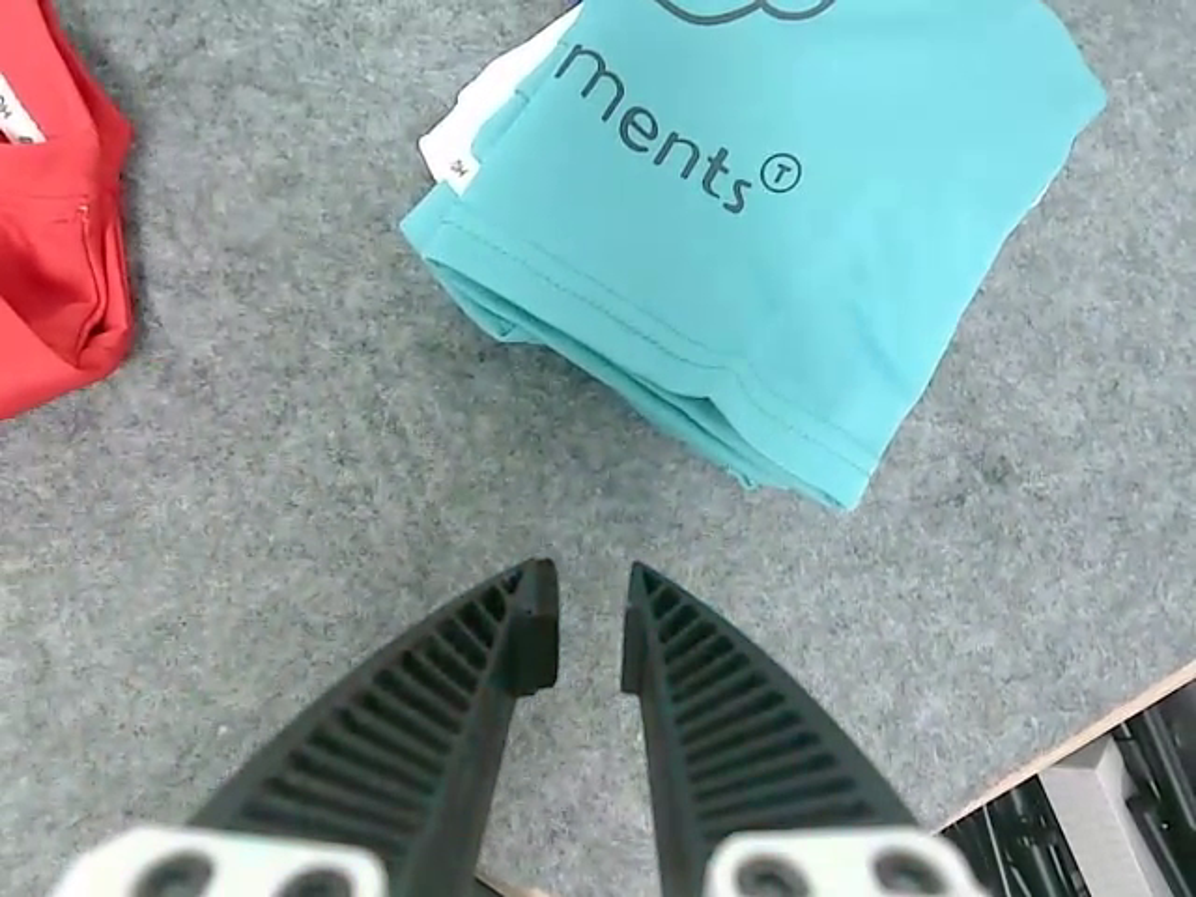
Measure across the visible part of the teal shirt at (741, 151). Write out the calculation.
Actual size: about 13.2 cm
Opposite edges: (563, 41), (971, 294)
Apparent size = sqrt((971 - 563)^2 + (294 - 41)^2) = 480 px
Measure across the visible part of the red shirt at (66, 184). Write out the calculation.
Actual size: about 10.3 cm
Opposite edges: (66, 40), (66, 389)
Apparent size = 389 - 40 = 349 px
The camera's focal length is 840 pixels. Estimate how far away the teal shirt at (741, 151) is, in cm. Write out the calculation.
Distance from the camera = focal length * actual size / apparent size = 840 * 13.2 / 480 = 23.1 cm
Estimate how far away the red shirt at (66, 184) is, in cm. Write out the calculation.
Distance from the camera = focal length * actual size / apparent size = 840 * 10.3 / 349 = 24.8 cm
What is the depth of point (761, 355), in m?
0.225
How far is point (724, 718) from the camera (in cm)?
9.8
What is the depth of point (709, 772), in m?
0.090
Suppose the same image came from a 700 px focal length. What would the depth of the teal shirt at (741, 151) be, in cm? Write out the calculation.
Distance from the camera = focal length * actual size / apparent size = 700 * 13.2 / 480 = 19.2 cm
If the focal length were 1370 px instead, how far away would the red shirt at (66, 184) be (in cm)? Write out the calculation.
Distance from the camera = focal length * actual size / apparent size = 1370 * 10.3 / 349 = 40.4 cm
